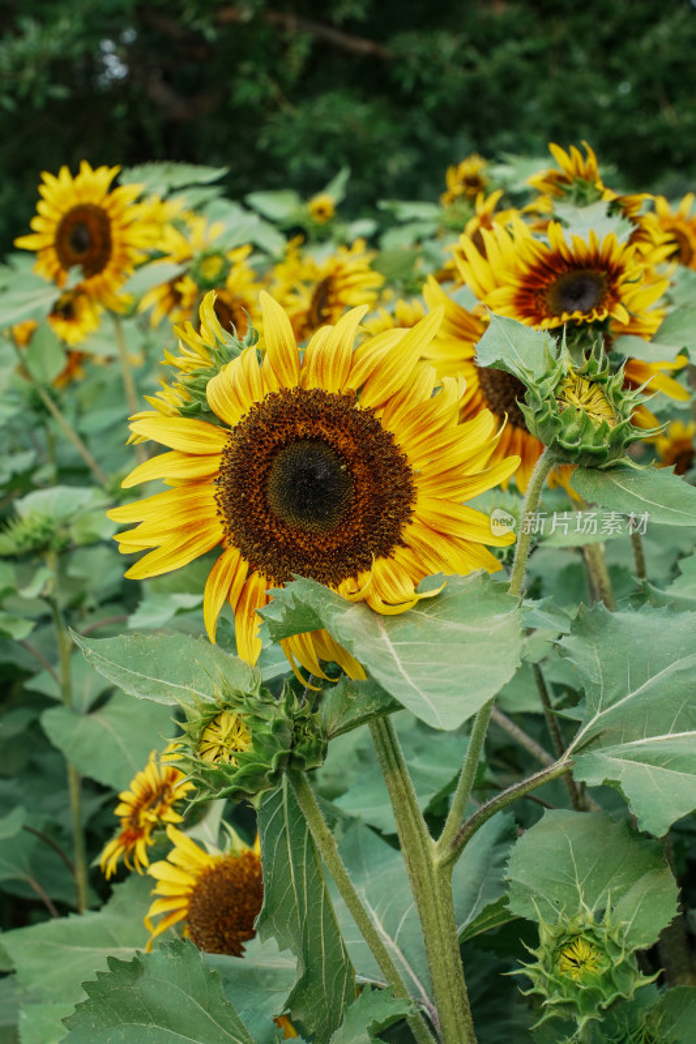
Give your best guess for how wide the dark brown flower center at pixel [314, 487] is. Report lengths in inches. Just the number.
3.2
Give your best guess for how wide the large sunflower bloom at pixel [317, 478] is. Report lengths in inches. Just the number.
6.5
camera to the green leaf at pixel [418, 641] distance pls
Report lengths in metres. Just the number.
0.569
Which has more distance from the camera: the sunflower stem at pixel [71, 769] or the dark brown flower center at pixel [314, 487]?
sunflower stem
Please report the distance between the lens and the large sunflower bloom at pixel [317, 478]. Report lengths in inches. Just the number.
25.8
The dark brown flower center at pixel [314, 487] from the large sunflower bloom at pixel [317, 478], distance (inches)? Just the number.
0.2
